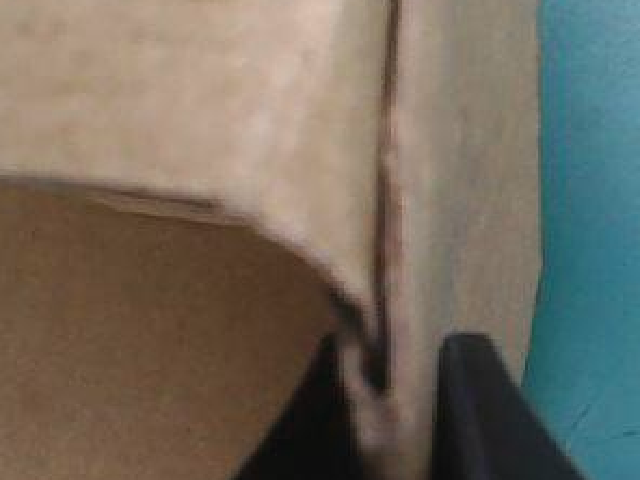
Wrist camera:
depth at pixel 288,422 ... 99mm
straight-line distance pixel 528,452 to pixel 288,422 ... 22mm
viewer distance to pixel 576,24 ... 289mm
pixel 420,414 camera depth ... 102mm
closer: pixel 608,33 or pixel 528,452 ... Pixel 528,452
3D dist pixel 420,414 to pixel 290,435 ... 13mm
